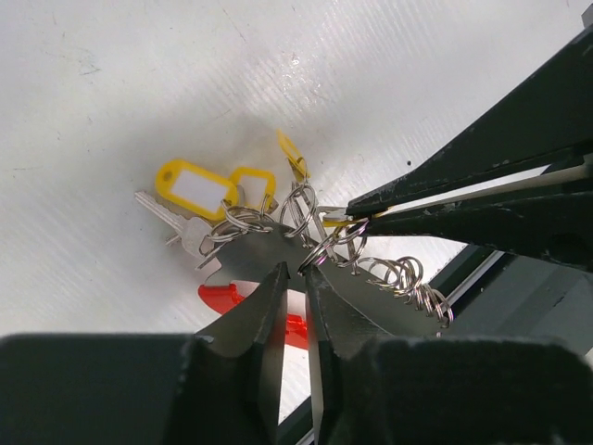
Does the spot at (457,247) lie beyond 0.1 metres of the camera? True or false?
True
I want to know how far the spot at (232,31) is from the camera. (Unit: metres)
About 0.188 metres
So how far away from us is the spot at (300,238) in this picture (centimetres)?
About 15.1 centimetres
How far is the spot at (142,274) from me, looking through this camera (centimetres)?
About 19.5 centimetres
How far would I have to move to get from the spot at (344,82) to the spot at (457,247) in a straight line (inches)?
About 5.5 inches
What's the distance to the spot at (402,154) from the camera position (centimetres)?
About 23.0 centimetres
